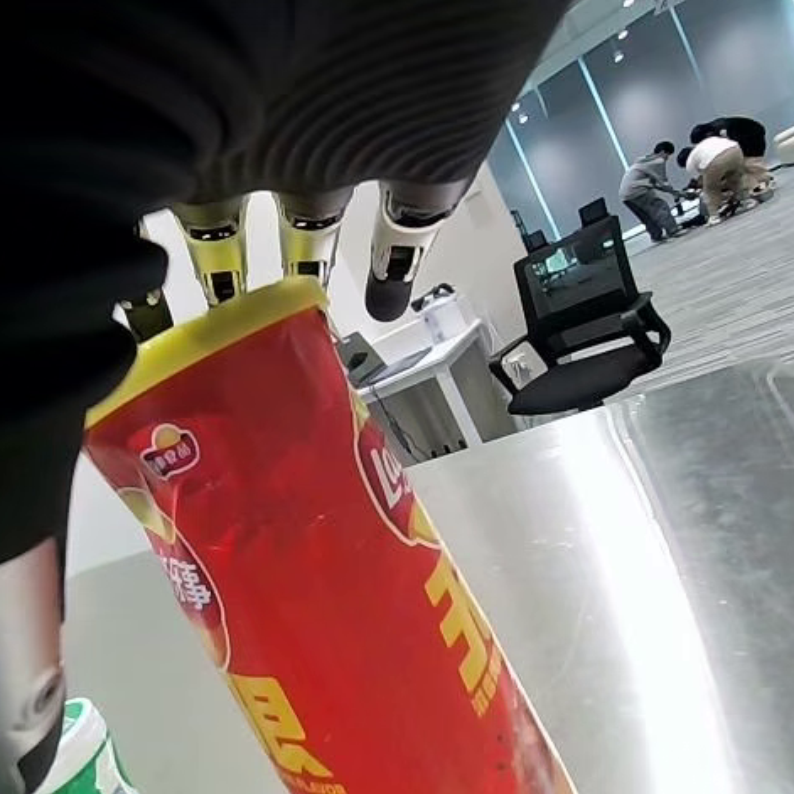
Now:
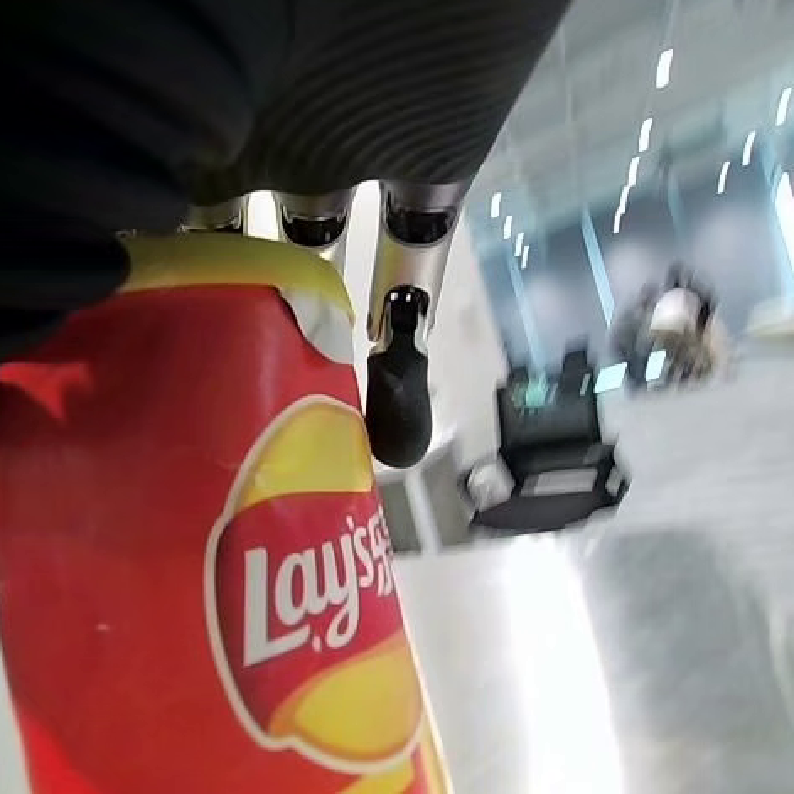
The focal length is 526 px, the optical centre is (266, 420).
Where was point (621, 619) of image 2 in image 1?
[696, 477]
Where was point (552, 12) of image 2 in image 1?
on the gripper
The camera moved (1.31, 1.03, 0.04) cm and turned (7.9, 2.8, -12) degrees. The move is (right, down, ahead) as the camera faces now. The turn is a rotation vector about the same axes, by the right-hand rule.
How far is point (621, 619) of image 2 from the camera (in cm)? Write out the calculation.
In image 1: (696, 477)
Lens distortion: small
Corrected for the turn = (696, 477) rotated by (-7.9, -2.8, 12) degrees = (641, 634)
Disparity in x = 641 - 621 = 20 px
Pixels from centre = 641 - 266 = 375 px
Depth = (focal length * move right - pixels from centre * move ahead) / disparity = (526 * 1.31 - 375 * 0.04) / 20 = (689.06 - 15) / 20 = 674.06 / 20 = 33.7 cm
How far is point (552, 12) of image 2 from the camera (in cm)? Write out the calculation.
In image 1: it moves with the camera, so can't triangulate
Depth by eye: about 6.2 cm
